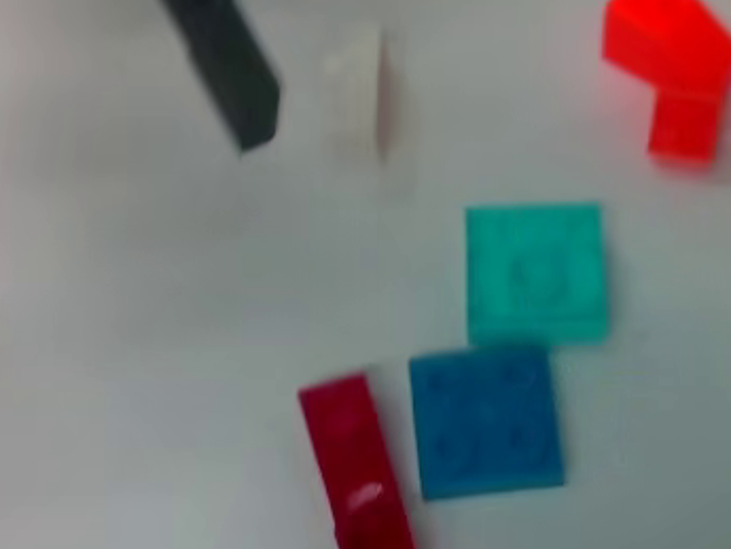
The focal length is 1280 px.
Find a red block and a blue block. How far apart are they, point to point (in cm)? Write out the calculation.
Red block: at (373, 537), depth ≈ 27.5 cm
Blue block: at (486, 427), depth ≈ 28.4 cm
Difference in the image plane ≈ 3.4 cm
Depth difference = 28.4 - 27.5 = 0.9 cm
Total distance = √(difference in the image plane² + depth difference²) = √(3.4² + 0.9²) = 3.5 cm
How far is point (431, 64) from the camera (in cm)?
33.1
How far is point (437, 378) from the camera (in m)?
0.29
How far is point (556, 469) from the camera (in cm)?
28.1
